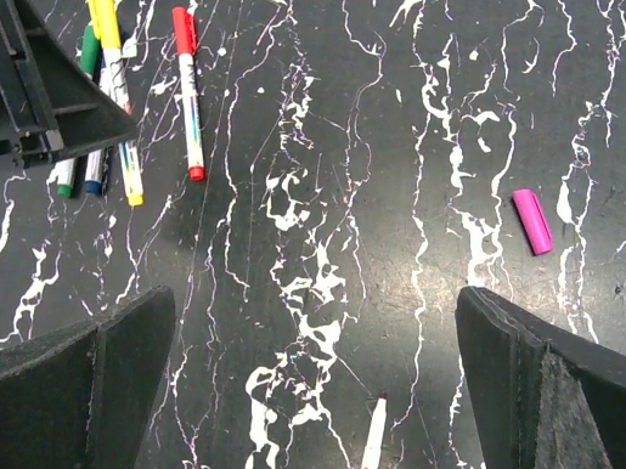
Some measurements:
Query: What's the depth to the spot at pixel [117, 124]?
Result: 299 mm
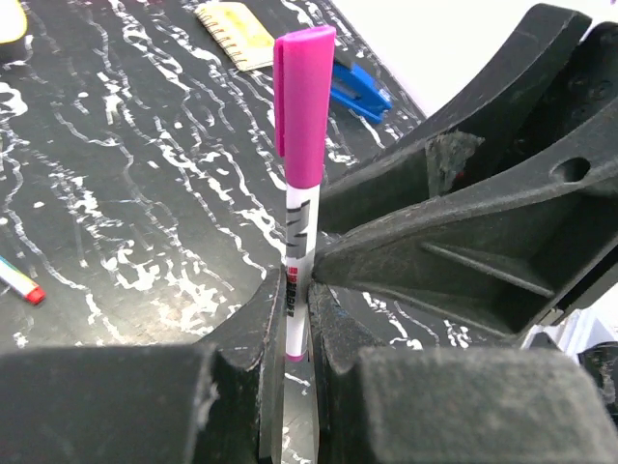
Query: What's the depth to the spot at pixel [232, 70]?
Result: 471 mm
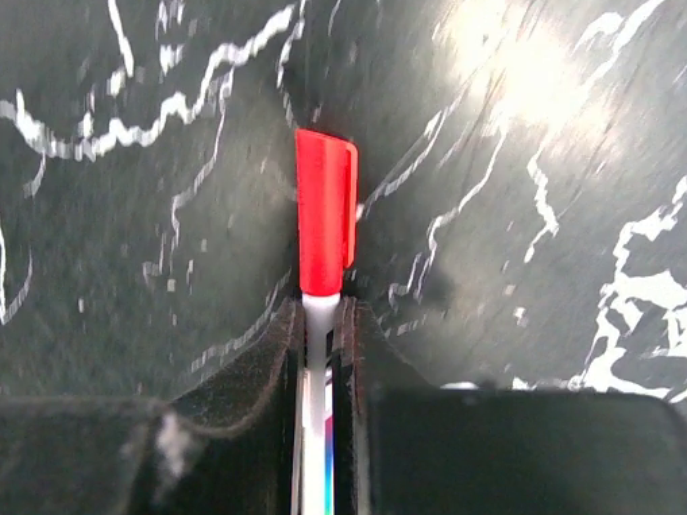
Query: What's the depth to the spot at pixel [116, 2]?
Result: 126 mm
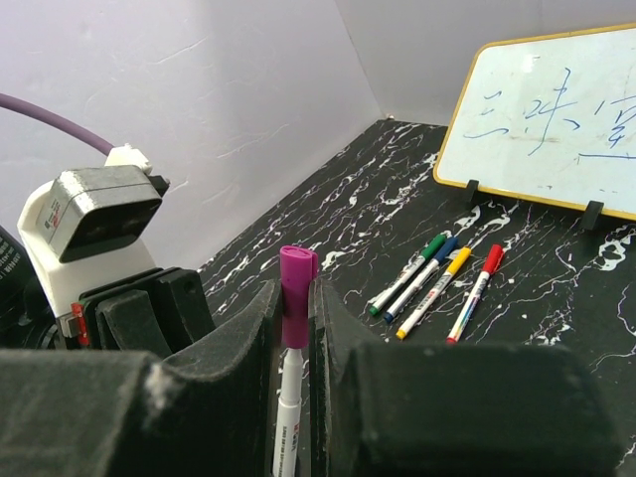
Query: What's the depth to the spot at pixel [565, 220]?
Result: 453 mm
